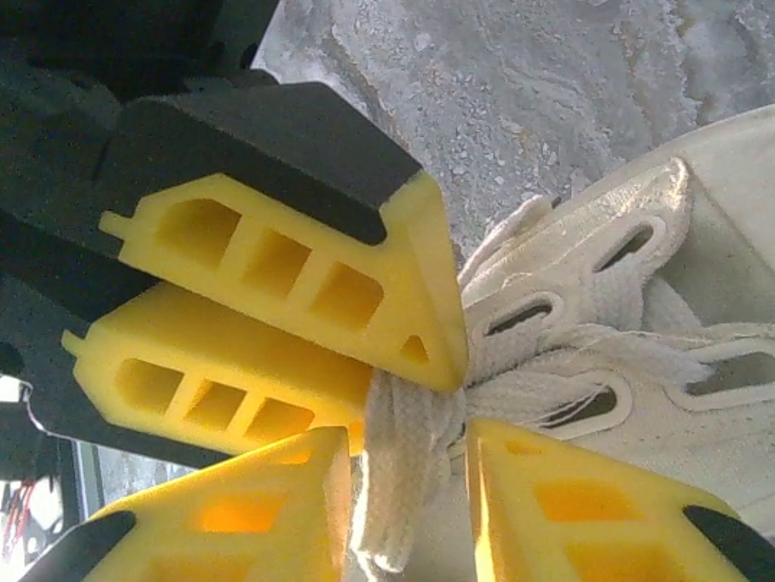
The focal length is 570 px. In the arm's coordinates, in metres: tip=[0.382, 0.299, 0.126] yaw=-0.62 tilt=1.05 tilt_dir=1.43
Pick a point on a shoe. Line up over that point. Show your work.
Shoe: pixel (661, 321)
Where the gripper would land: (632, 467)
Gap right in the image ≈ 0.029 m
Gap up in the image ≈ 0.028 m
Image right, in the arm's axes = (cos(yaw), sin(yaw)) = (cos(-0.62), sin(-0.62)) = (0.814, -0.581)
Image up, in the arm's axes = (-sin(yaw), cos(yaw)) = (0.581, 0.814)
Move = gap right * image right + gap up * image up = 0.029 * (0.814, -0.581) + 0.028 * (0.581, 0.814) = (0.040, 0.006) m
New position = tip + move = (0.382, 0.299) + (0.040, 0.006) = (0.422, 0.305) m
Distance to move = sqrt(0.040^2 + 0.006^2) = 0.040 m
Lined up before the move (within 0.02 m)? 0.040 >= 0.02, so no
